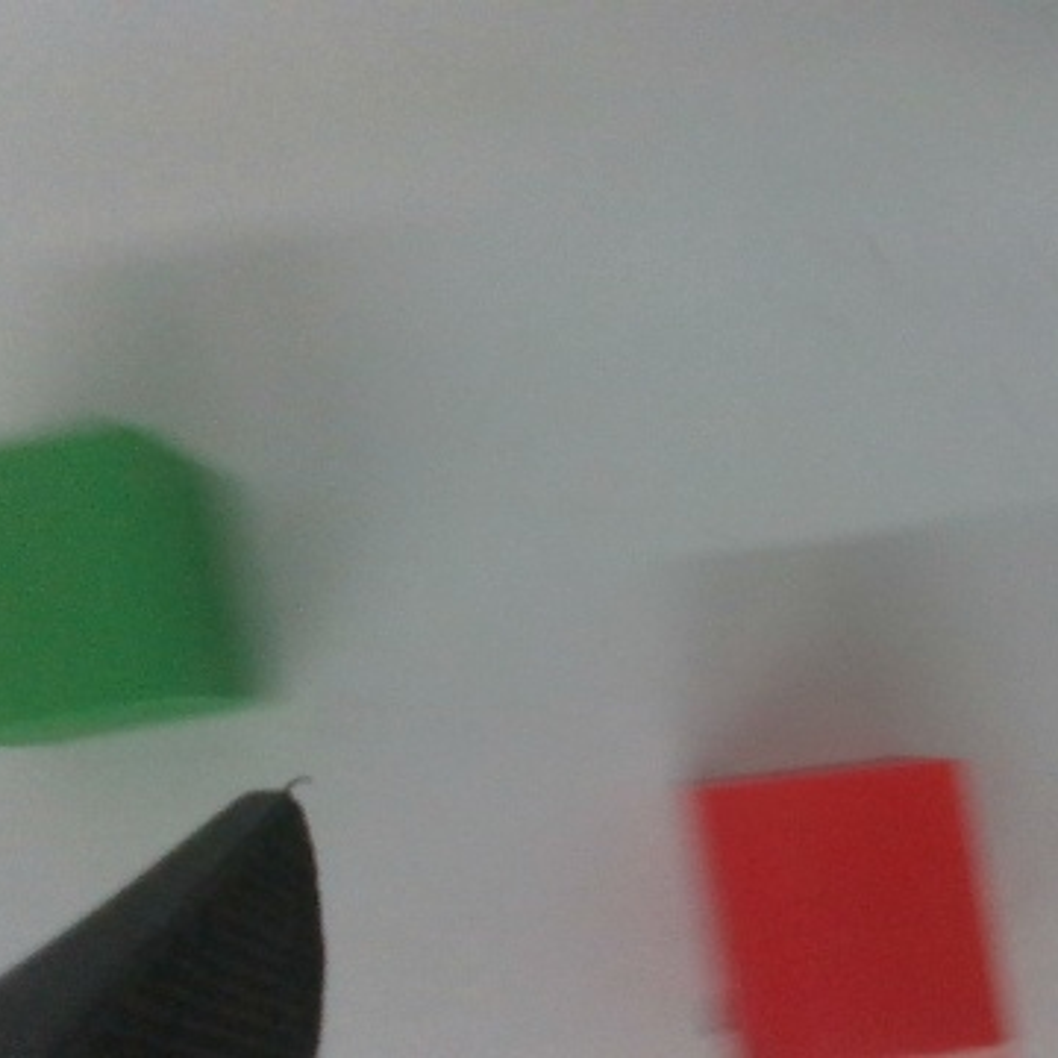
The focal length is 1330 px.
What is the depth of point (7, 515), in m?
0.234
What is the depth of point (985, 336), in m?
0.300
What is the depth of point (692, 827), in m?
0.282
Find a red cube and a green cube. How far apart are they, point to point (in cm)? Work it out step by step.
Red cube: at (850, 894), depth ≈ 23.3 cm
Green cube: at (45, 583), depth ≈ 23.3 cm
Offset in the image plane ≈ 15.1 cm
Depth offset = 23.3 - 23.3 = 0.0 cm
Total distance = √(offset in the image plane² + depth offset²) = √(15.1² + 0.0²) = 15.1 cm
